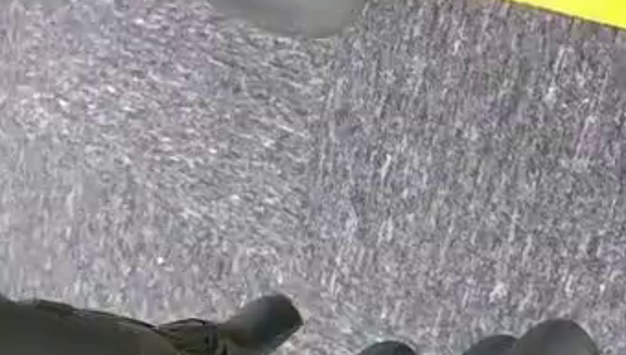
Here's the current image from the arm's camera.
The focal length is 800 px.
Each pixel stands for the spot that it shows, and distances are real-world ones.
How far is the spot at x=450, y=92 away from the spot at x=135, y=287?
17.1 inches.
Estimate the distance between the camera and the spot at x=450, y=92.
25.7 inches.
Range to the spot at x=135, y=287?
35.2 inches.
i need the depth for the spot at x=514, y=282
24.8 inches.
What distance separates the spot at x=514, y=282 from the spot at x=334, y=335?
7.5 inches.
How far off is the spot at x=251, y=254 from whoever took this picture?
31.1 inches.
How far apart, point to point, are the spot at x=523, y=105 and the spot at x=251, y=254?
12.4 inches.
